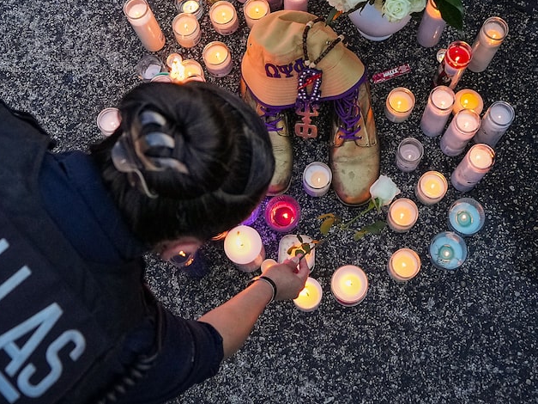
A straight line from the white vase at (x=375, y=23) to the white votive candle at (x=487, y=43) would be 0.7 ft long.
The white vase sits 5.7 ft from the camera.
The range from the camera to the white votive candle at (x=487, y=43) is 5.5 ft.
